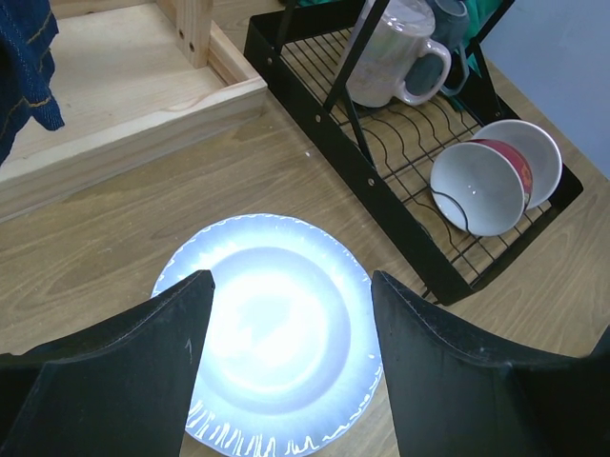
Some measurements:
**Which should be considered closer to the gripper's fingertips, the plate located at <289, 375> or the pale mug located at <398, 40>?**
the plate

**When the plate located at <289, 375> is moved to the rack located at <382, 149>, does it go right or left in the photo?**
right

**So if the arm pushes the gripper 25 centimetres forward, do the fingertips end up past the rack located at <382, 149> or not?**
no

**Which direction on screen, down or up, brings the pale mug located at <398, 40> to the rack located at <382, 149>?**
down

